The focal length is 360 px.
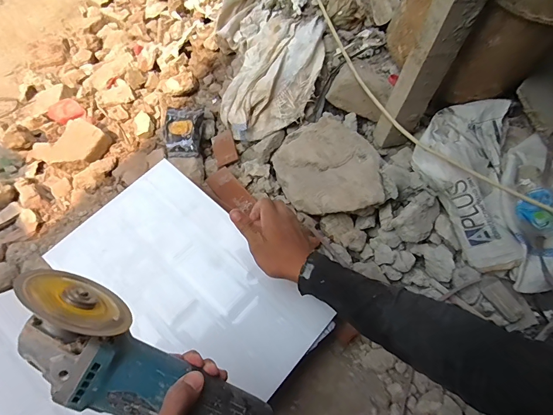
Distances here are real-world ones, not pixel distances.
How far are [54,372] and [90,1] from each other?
124.1cm

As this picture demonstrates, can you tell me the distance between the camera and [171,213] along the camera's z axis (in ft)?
1.975

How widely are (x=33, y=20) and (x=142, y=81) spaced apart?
0.519m

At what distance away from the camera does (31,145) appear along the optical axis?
87.0 cm

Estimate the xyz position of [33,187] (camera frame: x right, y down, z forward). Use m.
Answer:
(-0.537, -0.045, 0.787)

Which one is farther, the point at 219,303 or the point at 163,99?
the point at 163,99

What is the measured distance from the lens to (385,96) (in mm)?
673

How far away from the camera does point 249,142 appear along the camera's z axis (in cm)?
73.7

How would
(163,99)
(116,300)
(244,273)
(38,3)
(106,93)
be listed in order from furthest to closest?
(38,3) > (106,93) > (163,99) > (244,273) > (116,300)

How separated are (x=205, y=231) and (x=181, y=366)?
270 millimetres

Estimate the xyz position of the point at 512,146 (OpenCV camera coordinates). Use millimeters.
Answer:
(446, -114, 674)

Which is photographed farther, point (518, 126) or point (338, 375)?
point (518, 126)

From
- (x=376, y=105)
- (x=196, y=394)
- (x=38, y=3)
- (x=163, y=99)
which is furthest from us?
(x=38, y=3)

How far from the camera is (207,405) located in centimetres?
33.0

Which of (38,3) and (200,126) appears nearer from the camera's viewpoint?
(200,126)

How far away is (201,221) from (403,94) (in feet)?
1.306

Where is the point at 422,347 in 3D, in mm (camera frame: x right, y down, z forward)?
(169, 162, 412)

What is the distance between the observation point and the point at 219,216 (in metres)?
0.605

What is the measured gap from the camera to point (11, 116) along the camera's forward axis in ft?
3.154

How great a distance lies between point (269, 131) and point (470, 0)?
0.382m

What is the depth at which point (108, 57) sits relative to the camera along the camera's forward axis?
1.037 m

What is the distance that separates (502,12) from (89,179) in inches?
31.98

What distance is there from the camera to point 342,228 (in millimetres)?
694
